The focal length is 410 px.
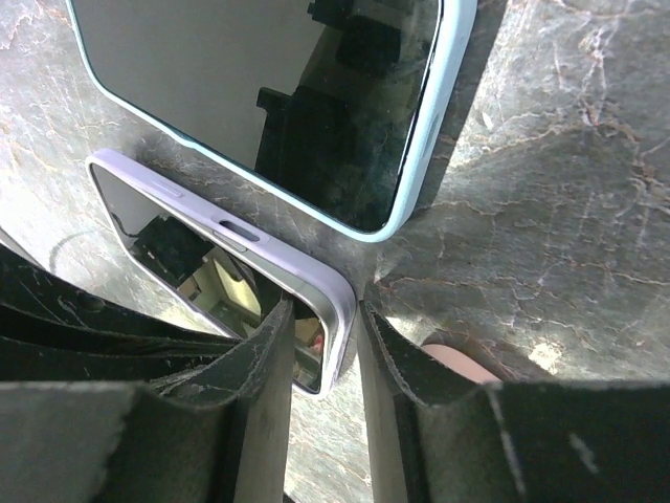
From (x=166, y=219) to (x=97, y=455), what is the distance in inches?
6.60

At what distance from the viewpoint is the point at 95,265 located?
0.326 metres

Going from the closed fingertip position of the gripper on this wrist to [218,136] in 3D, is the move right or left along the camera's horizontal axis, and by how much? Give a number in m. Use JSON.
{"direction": "left", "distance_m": 0.037}

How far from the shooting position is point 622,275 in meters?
0.093

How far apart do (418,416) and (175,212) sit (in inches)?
5.78

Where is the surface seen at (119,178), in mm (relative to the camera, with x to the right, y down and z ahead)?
(-99, -34, 189)

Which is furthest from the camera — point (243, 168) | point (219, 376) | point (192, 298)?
point (192, 298)

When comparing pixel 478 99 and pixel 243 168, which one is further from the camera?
pixel 243 168

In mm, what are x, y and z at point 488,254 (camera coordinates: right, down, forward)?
(42, 0, 111)

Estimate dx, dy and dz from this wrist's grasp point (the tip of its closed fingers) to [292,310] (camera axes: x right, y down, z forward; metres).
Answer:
(-0.011, -0.002, -0.017)

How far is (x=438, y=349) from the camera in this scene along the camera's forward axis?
13.6 cm

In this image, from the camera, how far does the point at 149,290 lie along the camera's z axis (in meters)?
0.280

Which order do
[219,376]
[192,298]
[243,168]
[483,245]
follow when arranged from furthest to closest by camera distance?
[192,298] → [243,168] → [483,245] → [219,376]

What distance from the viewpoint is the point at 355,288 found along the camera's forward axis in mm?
151

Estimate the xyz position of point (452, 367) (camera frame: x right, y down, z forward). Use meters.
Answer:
(0.038, 0.037, 0.131)

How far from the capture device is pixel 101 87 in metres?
0.168

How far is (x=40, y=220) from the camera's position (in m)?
0.362

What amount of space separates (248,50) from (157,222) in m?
0.108

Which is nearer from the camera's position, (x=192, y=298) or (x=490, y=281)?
(x=490, y=281)

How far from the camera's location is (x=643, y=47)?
0.239ft

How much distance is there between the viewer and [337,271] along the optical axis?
15.2 centimetres

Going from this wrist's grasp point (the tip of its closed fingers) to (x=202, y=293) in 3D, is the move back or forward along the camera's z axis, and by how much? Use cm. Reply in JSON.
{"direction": "forward", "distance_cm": 5.7}

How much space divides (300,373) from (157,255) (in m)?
0.097

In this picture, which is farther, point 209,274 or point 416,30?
point 209,274

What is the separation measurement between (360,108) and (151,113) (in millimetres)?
96

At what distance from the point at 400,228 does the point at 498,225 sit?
30mm

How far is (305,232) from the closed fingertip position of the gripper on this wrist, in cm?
3.0
